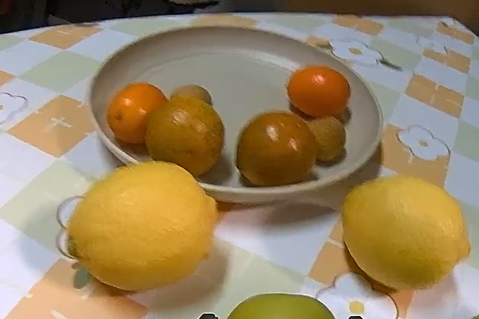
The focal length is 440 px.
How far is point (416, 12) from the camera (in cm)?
60.5
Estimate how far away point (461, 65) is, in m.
0.45
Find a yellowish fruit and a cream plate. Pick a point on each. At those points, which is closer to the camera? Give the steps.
Yellowish fruit: at (140, 230), depth ≈ 17.1 cm
Cream plate: at (245, 67), depth ≈ 33.7 cm
Comparison: 17.1 < 33.7
Closer to the camera: yellowish fruit
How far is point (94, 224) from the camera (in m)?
0.17
